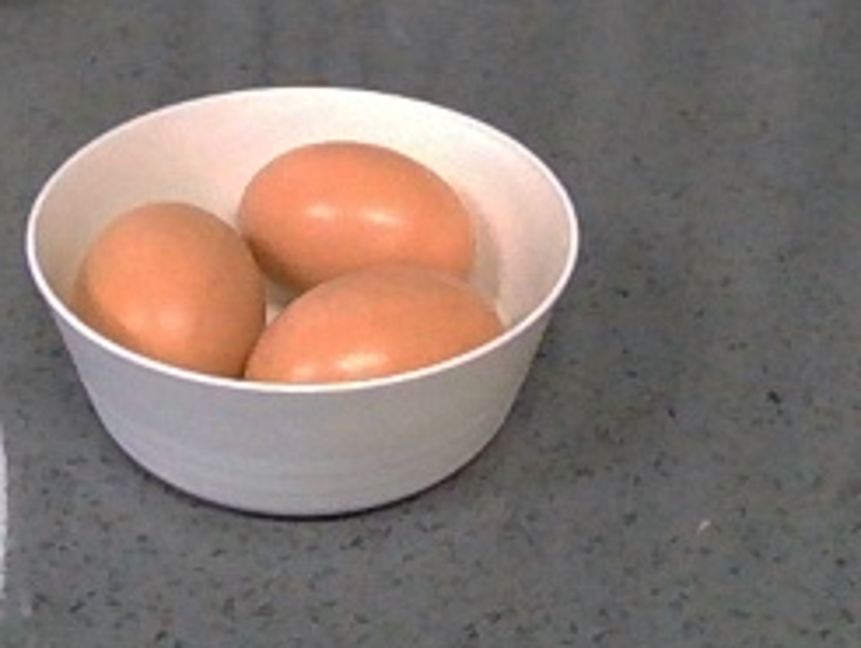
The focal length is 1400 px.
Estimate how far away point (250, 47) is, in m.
0.480
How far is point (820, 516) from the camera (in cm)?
28.9
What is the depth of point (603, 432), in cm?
31.1
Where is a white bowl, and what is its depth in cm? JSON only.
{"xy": [246, 446], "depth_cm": 26.5}
